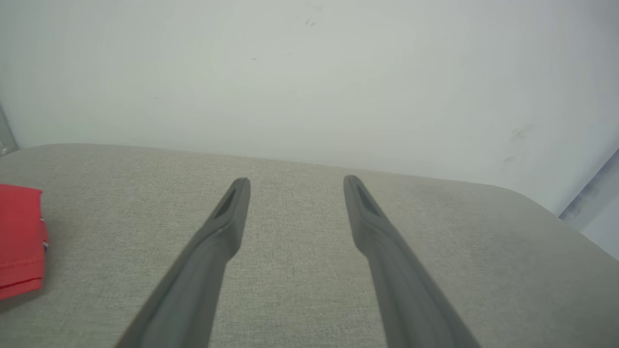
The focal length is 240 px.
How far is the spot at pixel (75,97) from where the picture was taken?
494 mm

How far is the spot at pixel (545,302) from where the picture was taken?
275 mm

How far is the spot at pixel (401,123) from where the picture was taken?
640 mm

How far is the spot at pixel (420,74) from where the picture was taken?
581 mm

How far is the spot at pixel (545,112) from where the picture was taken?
705 mm

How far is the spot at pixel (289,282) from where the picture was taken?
233 mm

